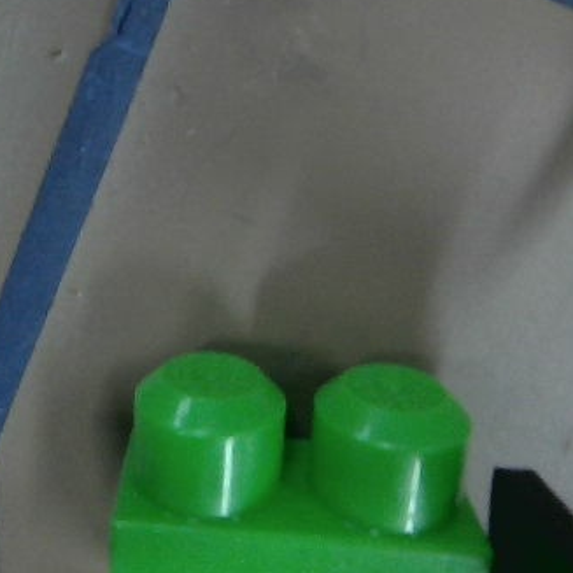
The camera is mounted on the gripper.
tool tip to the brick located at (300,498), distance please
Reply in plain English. The brick located at (300,498) sits 1 in from the gripper's fingertips.
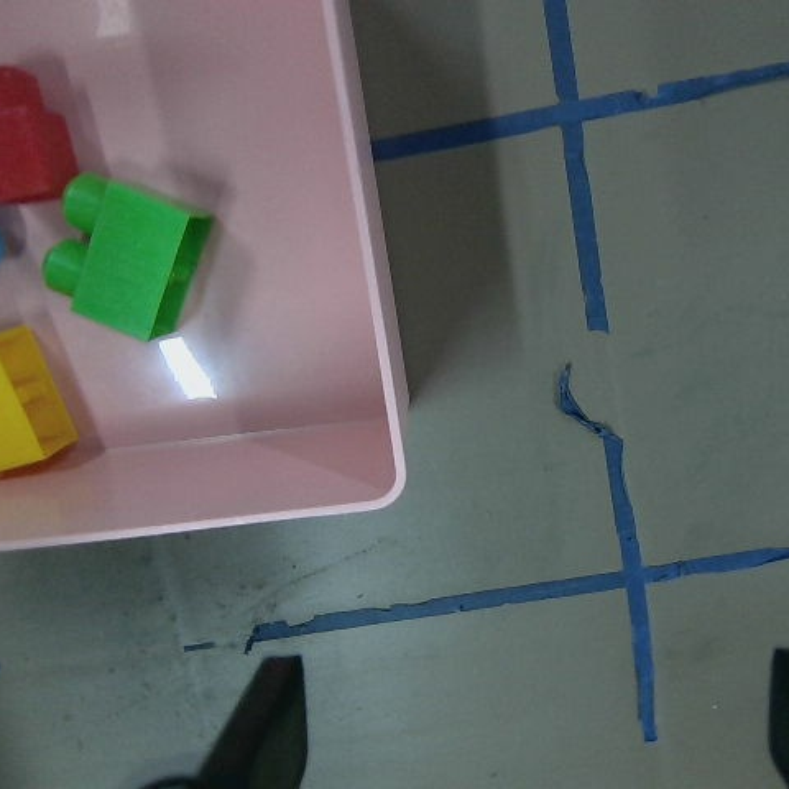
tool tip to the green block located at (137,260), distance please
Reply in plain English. The green block located at (137,260) sits 11 in from the gripper's fingertips.
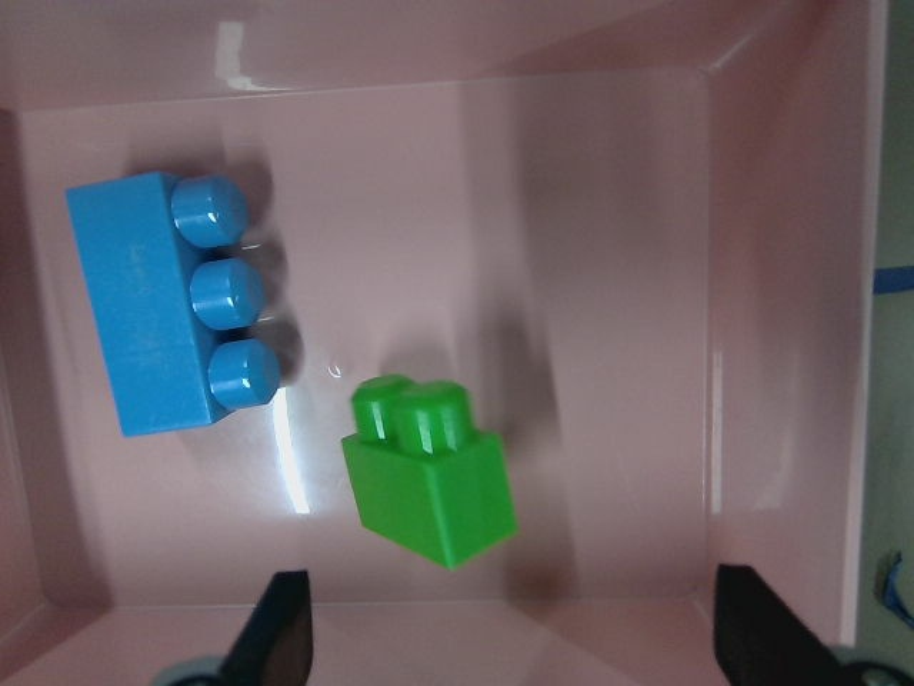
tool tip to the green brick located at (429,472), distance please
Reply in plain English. The green brick located at (429,472) sits 2 in from the gripper's fingertips.
